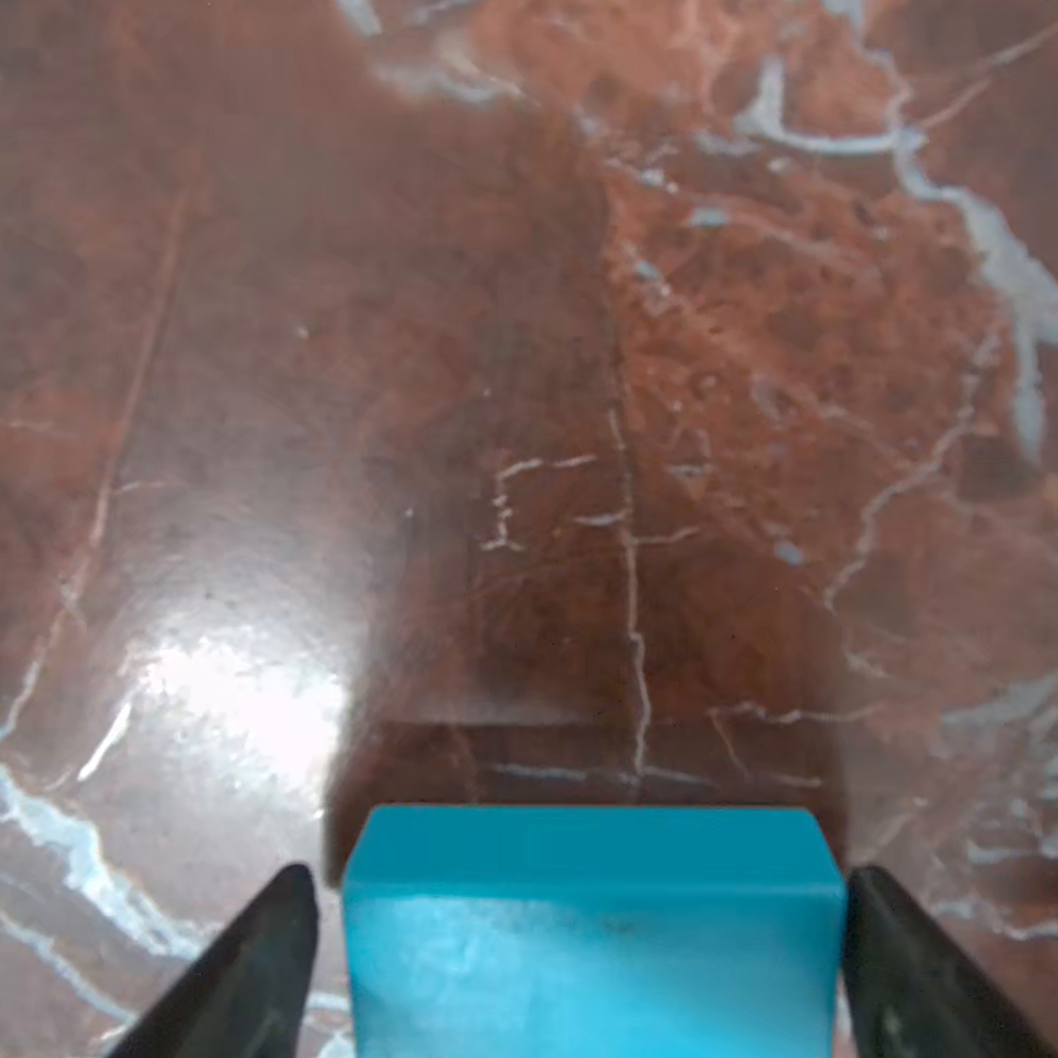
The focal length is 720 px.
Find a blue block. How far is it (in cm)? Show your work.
Location: (581, 949)
Endpoints: (348, 950), (840, 955)
Span in pixels = √((840 - 348)² + (955 - 950)²) = 492 px
Real span ≈ 5.9 cm
Distance from the camera = focal length · real span / span in pixels = 720 · 5.9 / 492 = 8.6 cm
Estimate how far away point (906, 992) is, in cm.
7.3
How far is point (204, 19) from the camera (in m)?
0.078
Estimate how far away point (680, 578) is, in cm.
9.1
